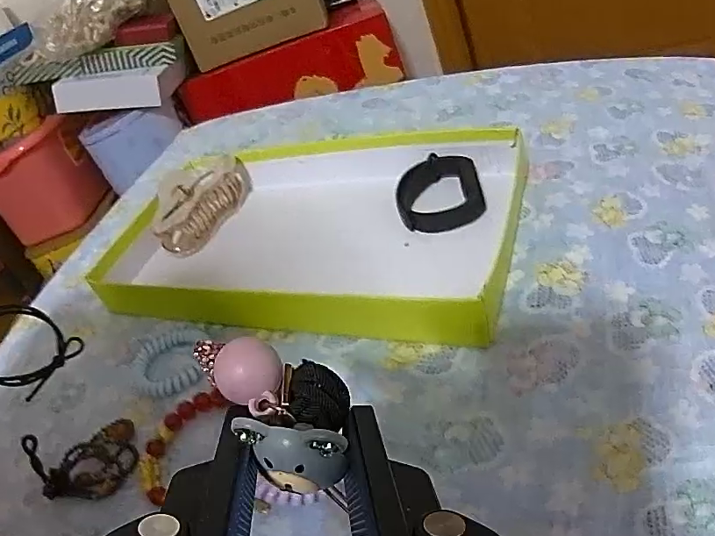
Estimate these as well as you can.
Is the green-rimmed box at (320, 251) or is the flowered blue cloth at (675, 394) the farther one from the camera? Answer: The green-rimmed box.
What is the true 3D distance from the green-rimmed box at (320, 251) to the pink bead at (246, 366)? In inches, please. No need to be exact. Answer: 9 in.
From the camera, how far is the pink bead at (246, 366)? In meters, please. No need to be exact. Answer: 0.12 m.
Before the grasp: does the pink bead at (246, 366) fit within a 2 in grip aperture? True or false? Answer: True.
